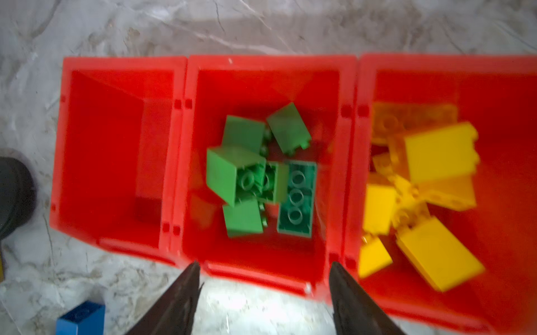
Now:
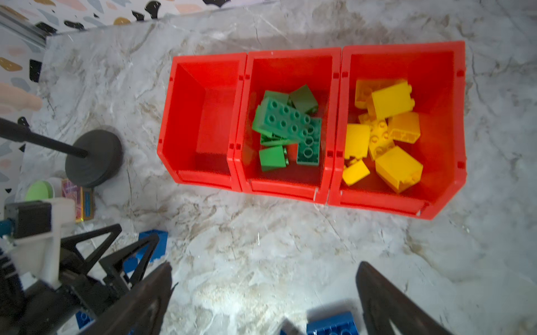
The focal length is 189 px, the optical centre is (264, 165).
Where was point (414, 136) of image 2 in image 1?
[465, 204]
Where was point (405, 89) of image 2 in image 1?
[467, 136]
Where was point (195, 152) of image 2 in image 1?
[135, 197]
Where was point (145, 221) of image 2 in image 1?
[74, 289]
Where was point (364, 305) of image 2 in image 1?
on the gripper
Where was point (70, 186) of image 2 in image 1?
out of view
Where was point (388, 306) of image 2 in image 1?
on the gripper
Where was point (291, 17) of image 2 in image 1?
out of view
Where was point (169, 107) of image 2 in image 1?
[64, 149]
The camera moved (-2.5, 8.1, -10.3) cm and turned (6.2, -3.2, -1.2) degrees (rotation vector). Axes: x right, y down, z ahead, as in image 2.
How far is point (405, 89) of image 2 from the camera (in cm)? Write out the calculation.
Match in image 1: (467, 136)
Lens distortion: small
Corrected for the turn = (467, 136) rotated by (-6.2, 3.2, 1.2) degrees = (489, 160)
Parallax in x = 489 - 405 = 84 px
Pixels from centre = 489 - 264 = 225 px
Depth = (focal length · move right - pixels from centre · move ahead) / parallax = (189 · (-2.5) - 225 · (-10.3)) / 84 = (-472.5 - (-2317.5)) / 84 = 1845 / 84 = 22.0 cm
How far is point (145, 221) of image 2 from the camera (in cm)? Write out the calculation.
Match in image 1: (74, 289)
Lens distortion: small, but non-square pixels can throw off triangulation
Estimated depth ≈ 35.5 cm
